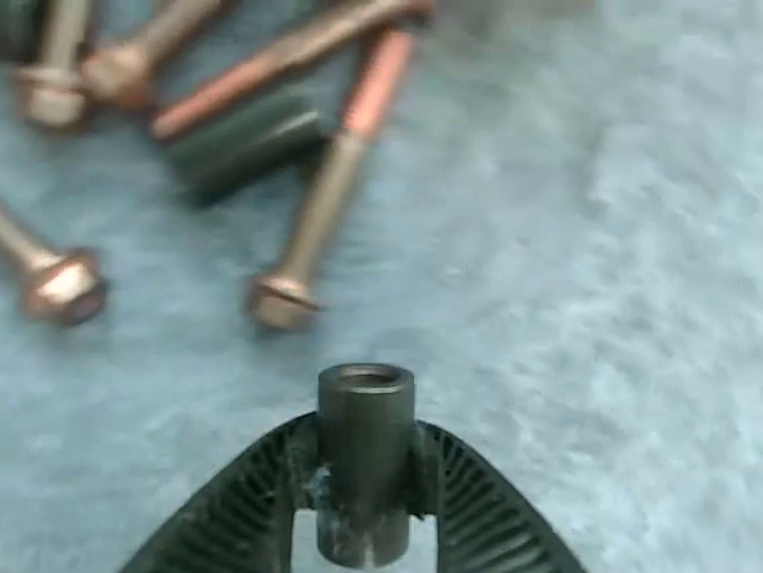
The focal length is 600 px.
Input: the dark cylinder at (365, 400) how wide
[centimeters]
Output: 1.6 cm
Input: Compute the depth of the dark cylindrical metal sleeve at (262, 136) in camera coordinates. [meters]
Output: 0.134 m
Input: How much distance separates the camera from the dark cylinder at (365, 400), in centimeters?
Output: 10.9 cm
